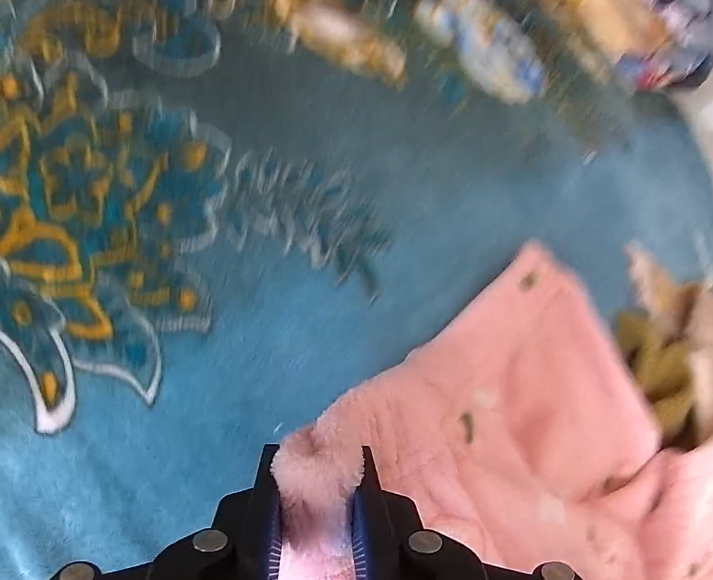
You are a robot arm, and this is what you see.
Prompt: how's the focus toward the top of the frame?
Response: The top of the frame is blurry, so the items there are hard to make out.

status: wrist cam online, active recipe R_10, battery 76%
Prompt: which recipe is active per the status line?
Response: R_10

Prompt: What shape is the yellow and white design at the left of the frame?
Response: It's a flower-like shape with scalloped edges and pointed, curving petals.

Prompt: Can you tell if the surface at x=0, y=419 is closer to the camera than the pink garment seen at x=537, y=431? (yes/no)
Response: Yes.

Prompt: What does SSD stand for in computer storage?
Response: Solid-state drive

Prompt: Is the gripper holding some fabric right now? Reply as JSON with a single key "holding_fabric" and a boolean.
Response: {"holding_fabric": true}

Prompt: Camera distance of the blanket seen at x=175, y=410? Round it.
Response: Approximately 0.16 m.

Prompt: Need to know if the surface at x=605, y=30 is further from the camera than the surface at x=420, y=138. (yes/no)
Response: Yes.

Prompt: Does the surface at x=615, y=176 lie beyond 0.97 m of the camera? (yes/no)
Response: No.

